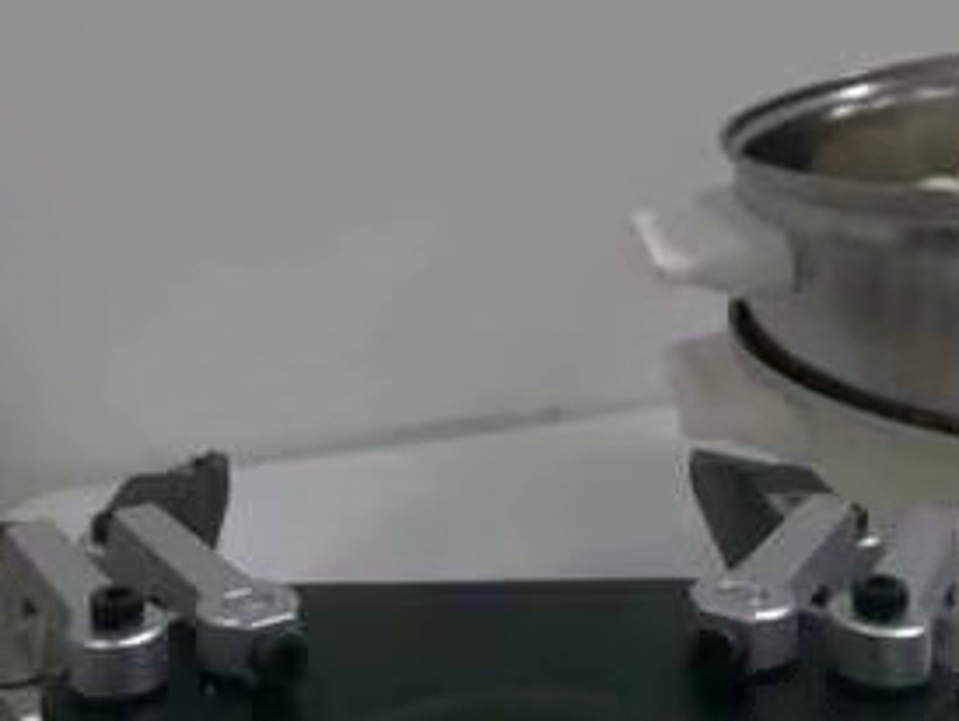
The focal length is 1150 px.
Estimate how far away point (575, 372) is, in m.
0.749
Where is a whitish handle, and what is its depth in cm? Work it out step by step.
Position in the image: (715, 246)
Endpoints: (645, 253), (783, 233)
Apparent span = √((783 − 645)² + (253 − 233)²) = 139 px
True span ≈ 4.8 cm
Depth = focal length × true span / apparent span = 1150 × 4.8 / 139 = 39.7 cm
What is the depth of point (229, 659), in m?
0.158
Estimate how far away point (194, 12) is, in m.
0.704
